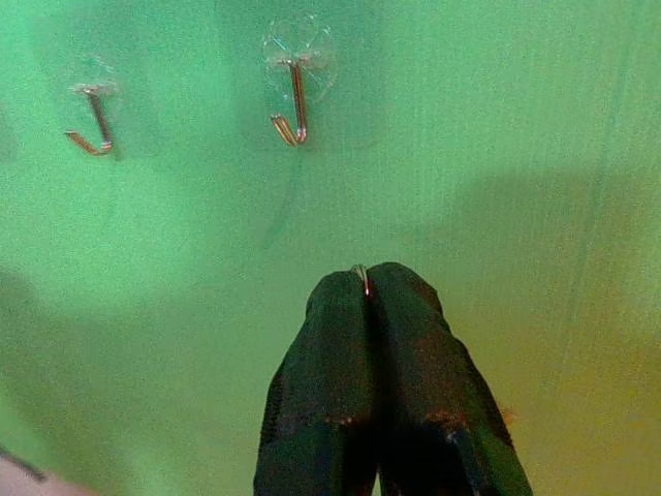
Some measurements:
Q: What is the distance between the camera and the upper-centre hook seen at (300, 104)? (Unit: centimeters) Reply in plain English.
A: Along the camera's viewing axis, the upper-centre hook seen at (300, 104) is 12.8 cm out.
Q: If I'm looking through this camera, how far away is pixel (66, 340)? (Unit: centimeters) Reply in plain English.
A: Pixel (66, 340) lies at roughly 24.2 cm from the camera.
Q: Is pixel (259, 233) nearer the camera than pixel (517, 123) is? Yes or no?
A: No.
Q: Check which of pixel (29, 338) and pixel (435, 216) is farther from the camera. Reply in plain English.
A: In terms of distance to the camera, between pixel (29, 338) and pixel (435, 216) the larger belongs to pixel (29, 338).
